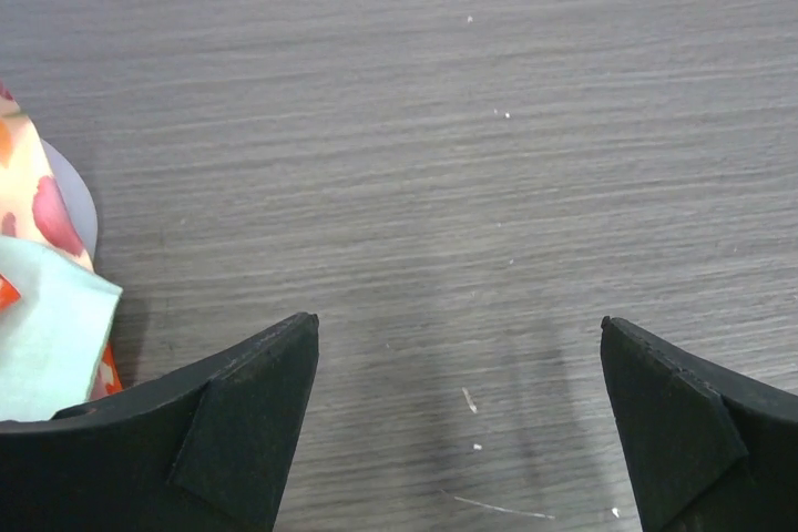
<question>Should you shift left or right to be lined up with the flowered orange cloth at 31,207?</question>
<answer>Left, I think.</answer>
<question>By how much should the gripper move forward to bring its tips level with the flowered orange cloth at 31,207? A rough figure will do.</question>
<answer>Approximately 5 cm.</answer>
